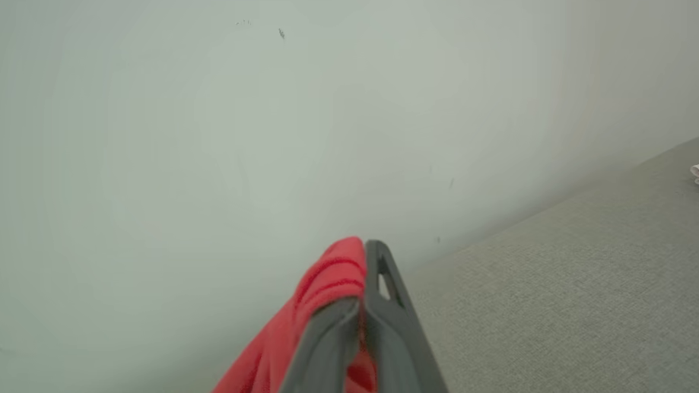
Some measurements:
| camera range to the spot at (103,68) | 12 in. |
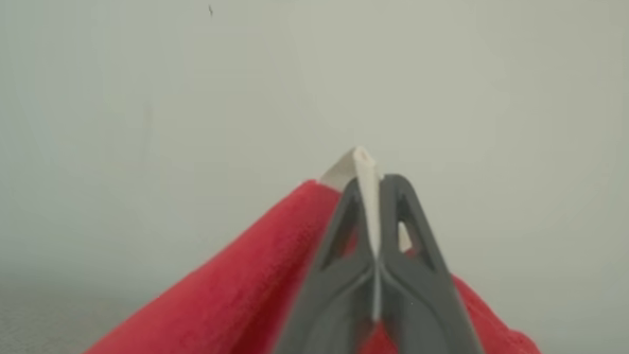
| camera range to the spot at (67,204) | 23 in. |
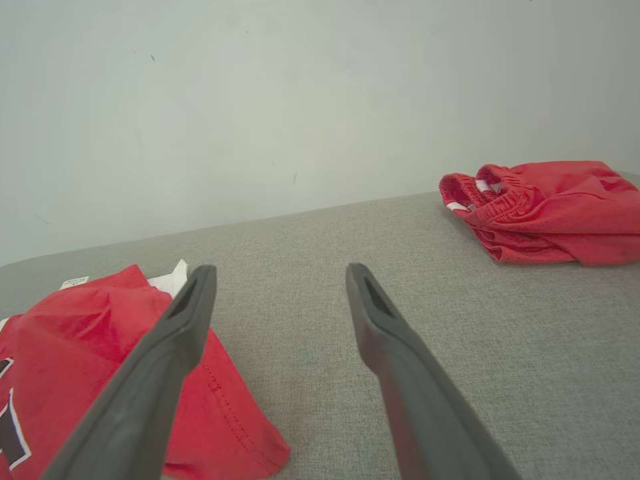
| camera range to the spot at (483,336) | 9 in. |
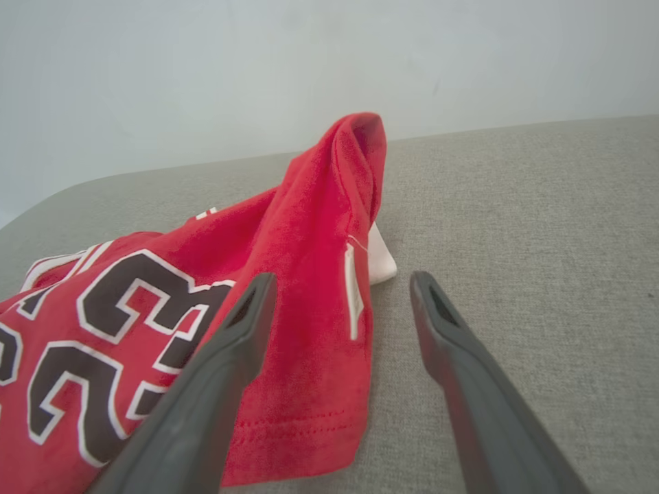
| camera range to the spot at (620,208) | 7 in. |
